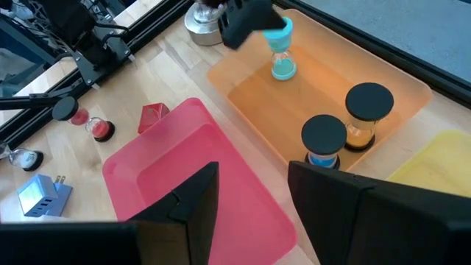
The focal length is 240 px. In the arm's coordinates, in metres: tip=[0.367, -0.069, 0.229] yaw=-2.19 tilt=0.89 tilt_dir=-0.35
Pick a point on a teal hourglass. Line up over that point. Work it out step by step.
Teal hourglass: at (280, 48)
Going straight down, the gripper lands at: (300, 228)
Offset right in the image ≈ 0.007 m, ignoring height (the point only appears left of the landing spot because of the viewpoint)
Offset up in the image ≈ 0.242 m
Image right, in the arm's axes = (cos(yaw), sin(yaw)) = (cos(-2.19), sin(-2.19)) = (-0.580, -0.814)
Image up, in the arm's axes = (-sin(yaw), cos(yaw)) = (0.814, -0.580)
Move = offset right · image right + offset up · image up = 0.007 · (-0.580, -0.814) + 0.242 · (0.814, -0.580) = (0.193, -0.146) m
New position = tip + move = (0.367, -0.069) + (0.193, -0.146) = (0.560, -0.215) m
Distance to move = √(0.193² + (-0.146)²) = 0.242 m
Lined up before moving (within 0.02 m)? 0.242 ≥ 0.02, so no
